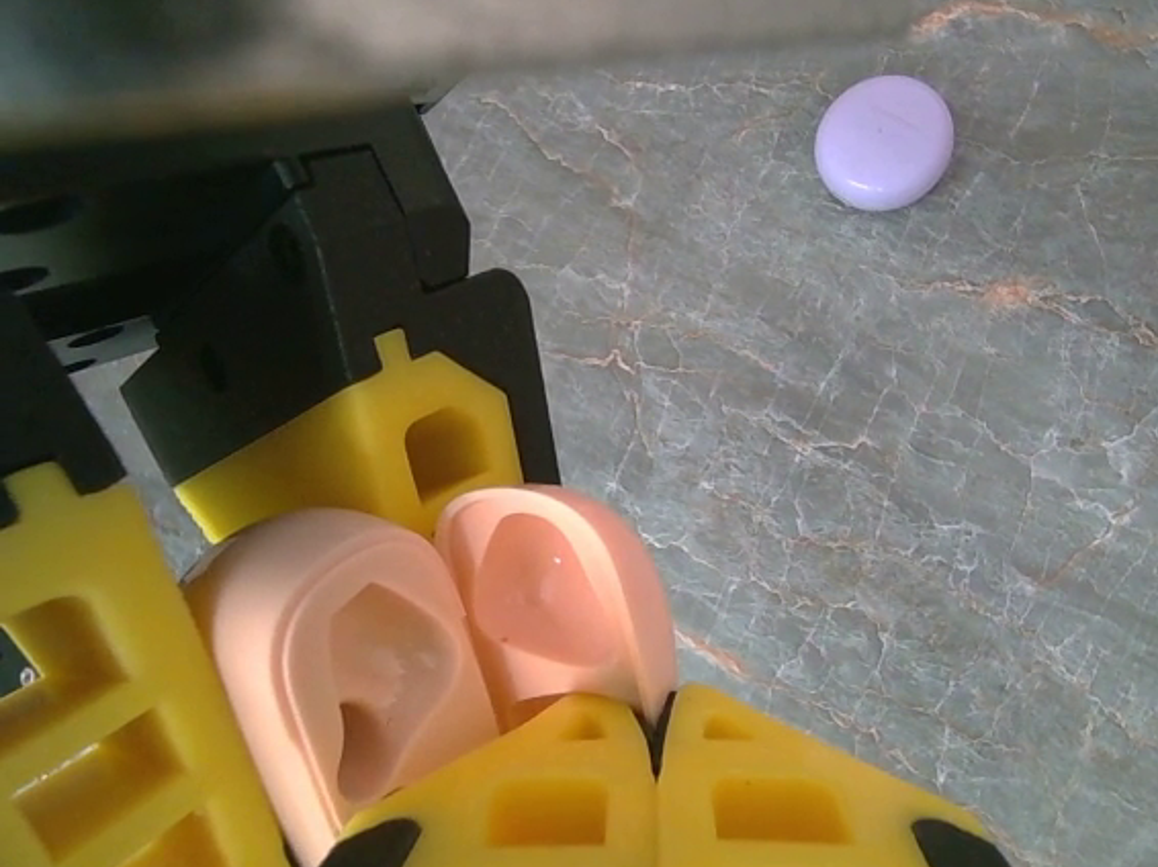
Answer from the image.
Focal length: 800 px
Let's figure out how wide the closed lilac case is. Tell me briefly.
Best guess: 4.8 cm.
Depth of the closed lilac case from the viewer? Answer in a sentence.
Its depth is about 28.5 cm.
